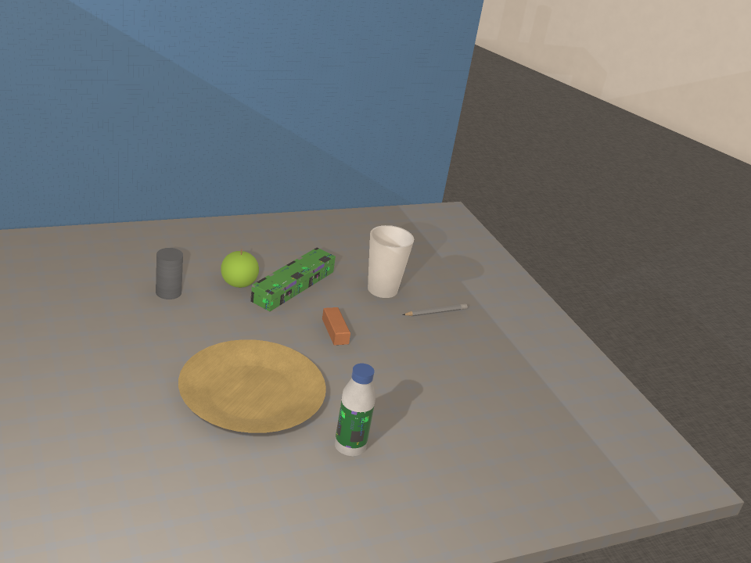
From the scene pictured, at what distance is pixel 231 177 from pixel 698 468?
42.19 inches

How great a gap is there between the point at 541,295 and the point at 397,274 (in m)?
0.30

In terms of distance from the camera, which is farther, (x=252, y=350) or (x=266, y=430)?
(x=252, y=350)

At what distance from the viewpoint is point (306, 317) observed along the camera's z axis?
1.59 meters

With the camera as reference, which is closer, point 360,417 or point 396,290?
point 360,417

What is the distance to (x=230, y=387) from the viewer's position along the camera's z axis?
4.591ft

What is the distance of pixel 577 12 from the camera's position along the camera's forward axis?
469.6cm

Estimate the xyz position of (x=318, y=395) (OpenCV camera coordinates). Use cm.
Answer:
(-8.6, 17.2, 139.3)

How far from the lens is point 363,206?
2090 mm

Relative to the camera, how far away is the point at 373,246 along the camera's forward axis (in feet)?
5.35

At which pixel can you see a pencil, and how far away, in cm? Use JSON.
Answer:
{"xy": [436, 310], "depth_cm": 165.8}

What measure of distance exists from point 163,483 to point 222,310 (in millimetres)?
415

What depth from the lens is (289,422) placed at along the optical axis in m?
1.33

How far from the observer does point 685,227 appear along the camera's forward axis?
3.60 meters

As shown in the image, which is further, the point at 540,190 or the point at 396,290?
the point at 540,190

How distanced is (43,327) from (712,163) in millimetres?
3497

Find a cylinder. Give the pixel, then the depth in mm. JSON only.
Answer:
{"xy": [169, 273], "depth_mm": 1549}

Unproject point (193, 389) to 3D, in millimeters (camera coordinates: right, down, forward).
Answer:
(-270, 161, 1369)

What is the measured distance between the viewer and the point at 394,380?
58.25 inches
